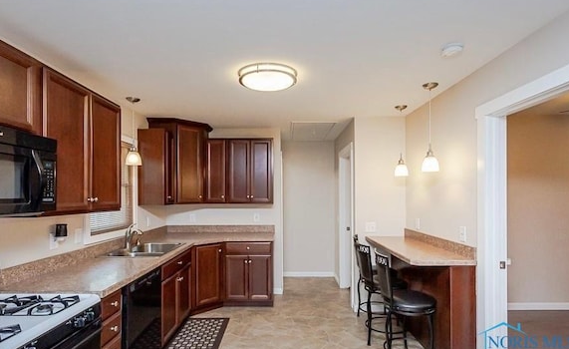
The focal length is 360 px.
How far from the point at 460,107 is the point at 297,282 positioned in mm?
3807

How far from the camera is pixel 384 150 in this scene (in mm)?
4368

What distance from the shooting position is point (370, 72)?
280 cm

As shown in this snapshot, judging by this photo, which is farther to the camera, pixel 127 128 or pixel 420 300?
pixel 127 128

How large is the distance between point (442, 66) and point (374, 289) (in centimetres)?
201

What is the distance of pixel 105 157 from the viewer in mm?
2707

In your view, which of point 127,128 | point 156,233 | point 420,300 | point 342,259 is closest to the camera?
point 420,300

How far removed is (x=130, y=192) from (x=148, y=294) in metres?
1.62

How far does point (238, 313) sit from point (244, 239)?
0.86 meters

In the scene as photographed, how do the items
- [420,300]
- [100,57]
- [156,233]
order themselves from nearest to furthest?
[100,57], [420,300], [156,233]

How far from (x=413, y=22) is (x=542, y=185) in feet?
11.7

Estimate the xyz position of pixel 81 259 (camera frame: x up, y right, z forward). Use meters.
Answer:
(-0.70, -1.68, 2.95)

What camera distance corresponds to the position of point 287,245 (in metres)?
6.28

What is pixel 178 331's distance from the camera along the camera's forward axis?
3687 millimetres

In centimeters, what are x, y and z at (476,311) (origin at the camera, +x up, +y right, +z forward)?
(-103, 144, 280)

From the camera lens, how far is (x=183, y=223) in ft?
16.6

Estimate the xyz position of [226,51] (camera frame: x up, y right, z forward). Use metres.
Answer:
(0.80, -0.38, 2.35)

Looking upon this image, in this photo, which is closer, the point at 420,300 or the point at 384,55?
the point at 384,55

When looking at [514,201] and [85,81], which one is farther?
[514,201]

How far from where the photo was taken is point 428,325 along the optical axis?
2942mm

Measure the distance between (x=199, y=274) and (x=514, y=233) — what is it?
378 cm

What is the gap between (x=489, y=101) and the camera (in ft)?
8.69

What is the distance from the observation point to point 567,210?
4.50m
